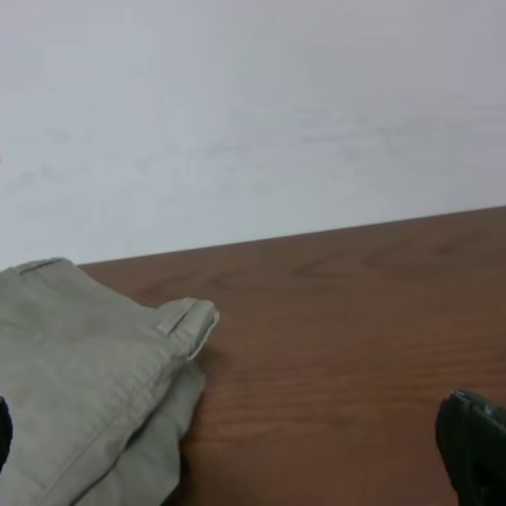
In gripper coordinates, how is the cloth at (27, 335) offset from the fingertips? Left: 13.8 centimeters, down: 11.9 centimeters, forward: 19.0 centimeters.
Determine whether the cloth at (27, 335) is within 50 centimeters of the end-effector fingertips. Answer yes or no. Yes.
